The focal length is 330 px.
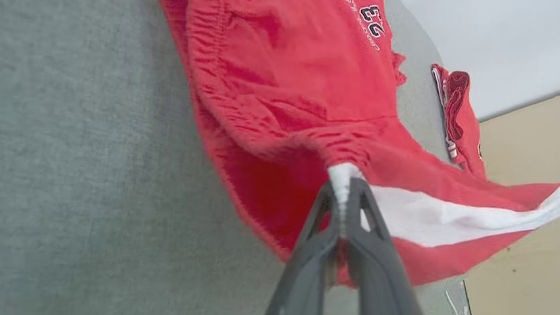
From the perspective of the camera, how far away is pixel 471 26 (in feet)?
2.658

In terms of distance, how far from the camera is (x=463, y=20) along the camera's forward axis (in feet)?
2.613

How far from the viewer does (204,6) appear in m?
0.189

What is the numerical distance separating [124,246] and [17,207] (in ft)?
0.138

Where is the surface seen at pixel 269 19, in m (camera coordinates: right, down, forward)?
(-0.005, -0.083, 0.209)

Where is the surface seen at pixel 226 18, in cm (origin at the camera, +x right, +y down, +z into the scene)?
(-2.9, -7.7, 19.5)

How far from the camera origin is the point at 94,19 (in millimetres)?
179

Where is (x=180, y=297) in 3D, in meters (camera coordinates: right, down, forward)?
(-0.050, 0.071, 0.171)

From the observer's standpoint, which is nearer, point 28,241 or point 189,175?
point 28,241

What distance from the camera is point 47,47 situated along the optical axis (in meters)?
0.162

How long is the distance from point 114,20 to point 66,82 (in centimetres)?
4.4

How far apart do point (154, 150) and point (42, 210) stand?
55mm

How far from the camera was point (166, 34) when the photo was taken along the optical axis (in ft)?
0.676

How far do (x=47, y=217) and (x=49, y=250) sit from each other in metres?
0.013

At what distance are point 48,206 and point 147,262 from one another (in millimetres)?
47

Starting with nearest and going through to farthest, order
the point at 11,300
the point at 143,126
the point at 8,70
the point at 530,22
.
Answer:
the point at 11,300 < the point at 8,70 < the point at 143,126 < the point at 530,22

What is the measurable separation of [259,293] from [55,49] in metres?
0.163

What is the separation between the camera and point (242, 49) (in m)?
0.197

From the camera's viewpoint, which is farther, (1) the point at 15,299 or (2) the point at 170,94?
(2) the point at 170,94

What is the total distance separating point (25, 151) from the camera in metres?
0.147

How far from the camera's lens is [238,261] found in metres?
0.200

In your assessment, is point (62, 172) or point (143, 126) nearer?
point (62, 172)

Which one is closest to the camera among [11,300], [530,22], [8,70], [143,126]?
[11,300]
